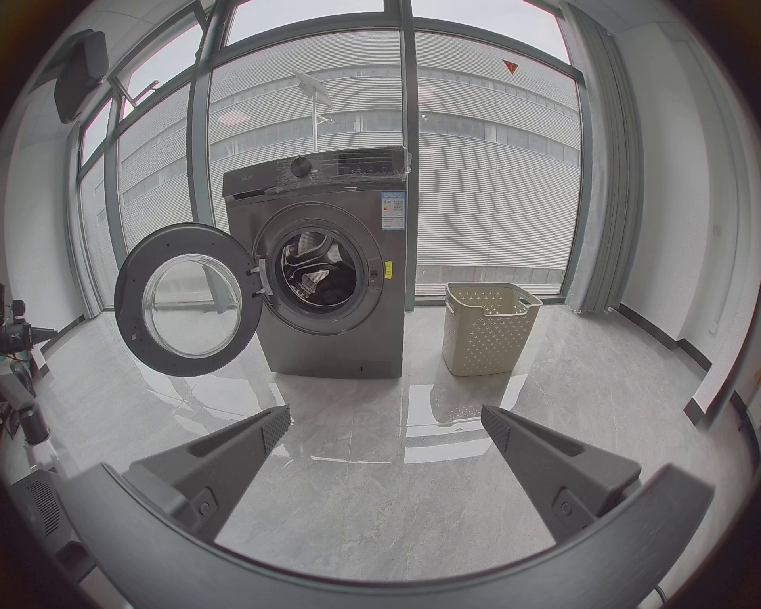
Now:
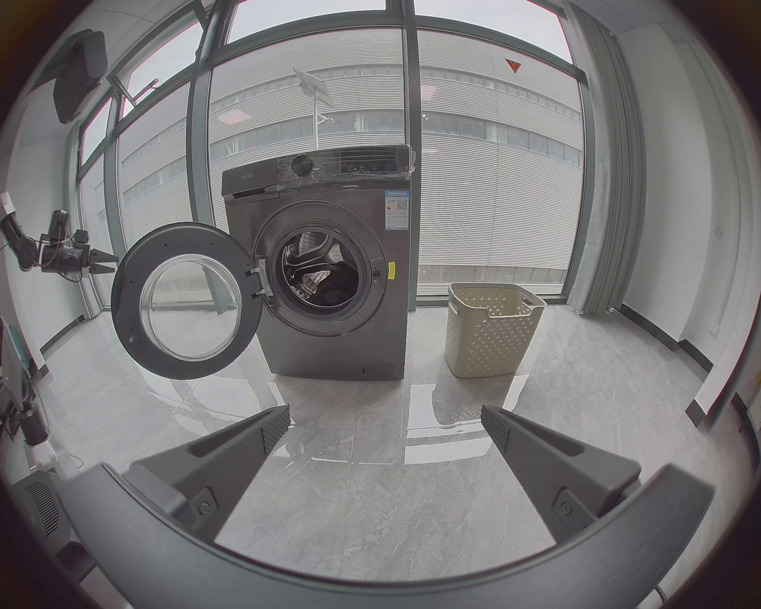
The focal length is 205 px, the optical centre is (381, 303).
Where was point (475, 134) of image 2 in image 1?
[473, 134]
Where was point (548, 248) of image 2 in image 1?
[546, 248]
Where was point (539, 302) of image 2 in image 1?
[535, 301]
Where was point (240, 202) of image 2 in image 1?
[241, 203]
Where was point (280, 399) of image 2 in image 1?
[280, 399]
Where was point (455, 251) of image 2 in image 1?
[453, 251]
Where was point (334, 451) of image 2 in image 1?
[332, 448]
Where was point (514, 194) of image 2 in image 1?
[512, 195]
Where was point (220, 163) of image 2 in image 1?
[219, 164]
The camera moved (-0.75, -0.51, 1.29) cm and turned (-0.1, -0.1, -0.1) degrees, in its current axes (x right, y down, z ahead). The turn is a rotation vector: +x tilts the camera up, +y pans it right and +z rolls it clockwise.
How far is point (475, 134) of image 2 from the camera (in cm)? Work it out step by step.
Same point in image 1: (473, 134)
Lens distortion: too large to triangulate
Depth ~ 96.3 cm
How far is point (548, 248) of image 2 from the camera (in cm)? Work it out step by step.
Same point in image 1: (546, 248)
Lens distortion: too large to triangulate
Depth ~ 132.3 cm
